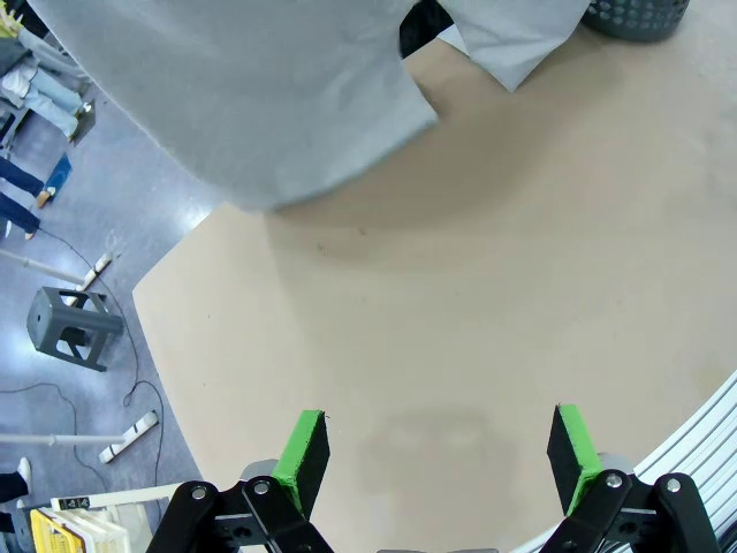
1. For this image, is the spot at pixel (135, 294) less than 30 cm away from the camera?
No.
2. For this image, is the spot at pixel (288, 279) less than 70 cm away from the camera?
Yes.
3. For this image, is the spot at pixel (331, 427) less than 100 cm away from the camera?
Yes.
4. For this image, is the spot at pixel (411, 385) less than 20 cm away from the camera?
No.
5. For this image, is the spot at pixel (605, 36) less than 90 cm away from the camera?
Yes.
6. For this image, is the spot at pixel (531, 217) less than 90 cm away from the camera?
Yes.
